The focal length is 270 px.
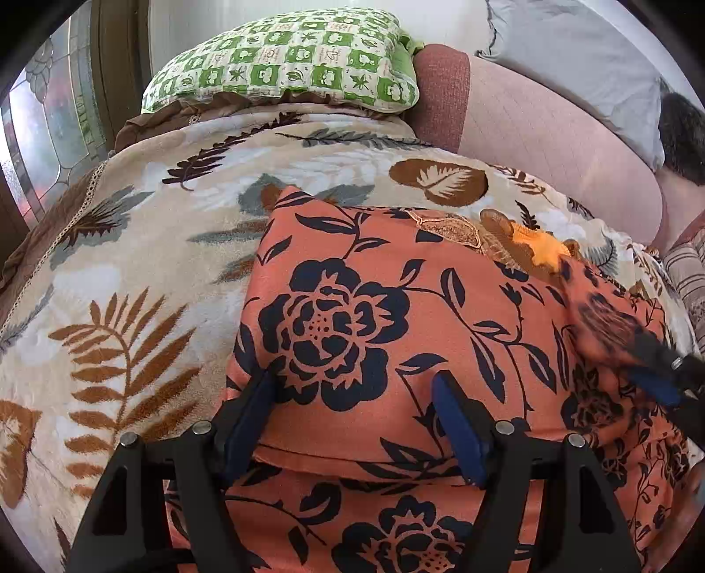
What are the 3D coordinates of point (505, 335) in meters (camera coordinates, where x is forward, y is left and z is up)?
(0.133, -0.086, -0.018)

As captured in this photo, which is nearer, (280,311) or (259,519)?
(259,519)

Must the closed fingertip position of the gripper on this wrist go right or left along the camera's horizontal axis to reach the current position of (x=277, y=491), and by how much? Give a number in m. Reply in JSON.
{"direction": "left", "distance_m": 0.031}

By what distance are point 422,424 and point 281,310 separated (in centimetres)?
8.4

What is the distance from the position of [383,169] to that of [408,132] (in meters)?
0.170

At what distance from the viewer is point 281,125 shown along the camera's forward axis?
29.7 centimetres

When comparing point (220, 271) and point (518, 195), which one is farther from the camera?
point (518, 195)

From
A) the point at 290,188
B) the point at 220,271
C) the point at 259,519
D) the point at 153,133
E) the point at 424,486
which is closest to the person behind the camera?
the point at 259,519

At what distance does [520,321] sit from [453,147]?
1.247 ft

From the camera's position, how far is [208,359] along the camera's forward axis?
128 millimetres

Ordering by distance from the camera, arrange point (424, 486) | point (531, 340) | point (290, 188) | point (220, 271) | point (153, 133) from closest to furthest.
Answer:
point (424, 486)
point (531, 340)
point (220, 271)
point (290, 188)
point (153, 133)

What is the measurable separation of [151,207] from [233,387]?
21.9 centimetres

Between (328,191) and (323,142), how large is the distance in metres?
0.111

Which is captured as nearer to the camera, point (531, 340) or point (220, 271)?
point (531, 340)

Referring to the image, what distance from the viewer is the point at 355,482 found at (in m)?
0.101

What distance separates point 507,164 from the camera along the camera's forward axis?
37.6 centimetres

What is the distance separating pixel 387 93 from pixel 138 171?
0.346m

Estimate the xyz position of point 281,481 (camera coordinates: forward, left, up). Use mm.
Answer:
(95, 30, -77)

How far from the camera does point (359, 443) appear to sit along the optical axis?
101 millimetres

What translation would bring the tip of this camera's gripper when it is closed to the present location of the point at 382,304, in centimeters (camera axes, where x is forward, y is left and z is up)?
(0.5, -1.6, 3.4)

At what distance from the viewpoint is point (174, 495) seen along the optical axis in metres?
0.081

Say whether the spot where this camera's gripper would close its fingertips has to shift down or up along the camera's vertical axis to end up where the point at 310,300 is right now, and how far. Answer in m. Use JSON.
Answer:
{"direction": "up", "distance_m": 0.036}

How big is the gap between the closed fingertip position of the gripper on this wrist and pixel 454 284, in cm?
7.7

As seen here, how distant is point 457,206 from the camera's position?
254mm

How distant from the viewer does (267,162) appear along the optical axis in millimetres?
252

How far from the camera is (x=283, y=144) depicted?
0.278 metres

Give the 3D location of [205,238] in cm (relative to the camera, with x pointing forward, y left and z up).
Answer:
(18.0, 11.0, 4.9)
